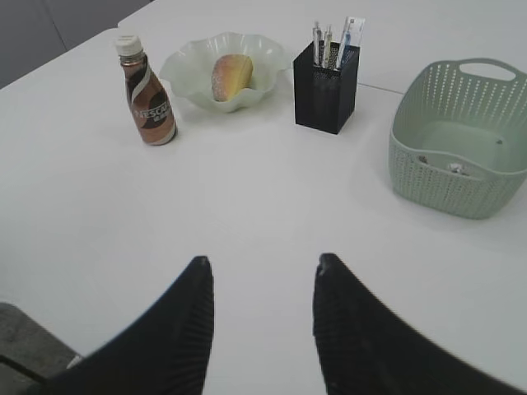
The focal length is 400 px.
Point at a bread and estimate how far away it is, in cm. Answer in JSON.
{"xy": [233, 69], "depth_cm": 66.0}
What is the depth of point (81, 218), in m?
0.543
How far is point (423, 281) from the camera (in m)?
0.429
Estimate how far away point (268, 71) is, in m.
0.726
